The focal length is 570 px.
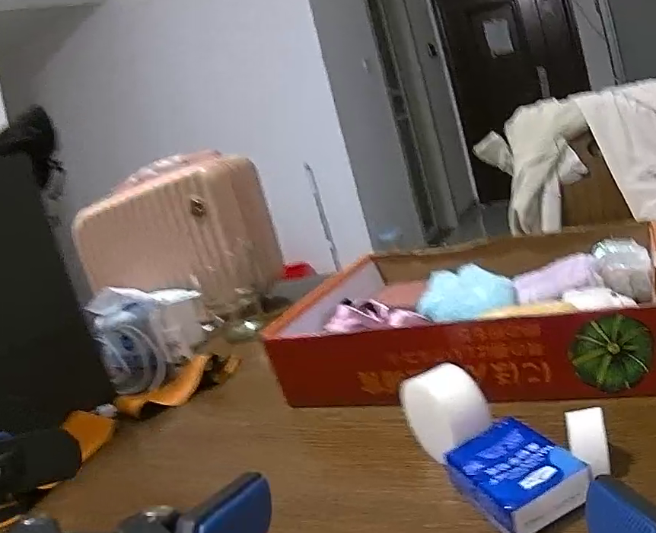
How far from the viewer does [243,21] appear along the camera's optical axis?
3019mm

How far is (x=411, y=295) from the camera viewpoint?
597 millimetres

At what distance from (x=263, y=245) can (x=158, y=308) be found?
21.1cm

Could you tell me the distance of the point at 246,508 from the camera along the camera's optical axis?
0.382 feet

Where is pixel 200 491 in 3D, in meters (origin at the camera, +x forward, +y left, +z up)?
(0.410, 0.105, -0.170)

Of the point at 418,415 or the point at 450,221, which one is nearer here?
the point at 418,415

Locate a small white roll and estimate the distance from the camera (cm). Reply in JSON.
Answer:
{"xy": [588, 438], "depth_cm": 27.6}

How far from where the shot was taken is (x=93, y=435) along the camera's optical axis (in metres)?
0.56

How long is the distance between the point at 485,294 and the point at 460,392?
17.2 centimetres

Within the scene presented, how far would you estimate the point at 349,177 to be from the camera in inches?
120.81

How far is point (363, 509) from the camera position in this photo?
1.079 feet

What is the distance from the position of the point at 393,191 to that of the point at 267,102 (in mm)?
980

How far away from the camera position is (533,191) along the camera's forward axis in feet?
3.96

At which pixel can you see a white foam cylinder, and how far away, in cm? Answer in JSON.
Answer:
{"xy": [445, 407], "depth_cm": 32.8}

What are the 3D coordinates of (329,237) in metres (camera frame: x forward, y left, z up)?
(3.230, -0.009, 0.166)

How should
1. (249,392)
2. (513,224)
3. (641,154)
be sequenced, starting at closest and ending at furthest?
(249,392), (641,154), (513,224)

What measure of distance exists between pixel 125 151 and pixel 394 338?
3.67 metres

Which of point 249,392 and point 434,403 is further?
point 249,392

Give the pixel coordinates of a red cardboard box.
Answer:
(471, 360)

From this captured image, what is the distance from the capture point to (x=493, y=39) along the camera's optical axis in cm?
446.1

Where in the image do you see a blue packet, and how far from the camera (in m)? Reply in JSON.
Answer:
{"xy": [517, 477], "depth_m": 0.271}
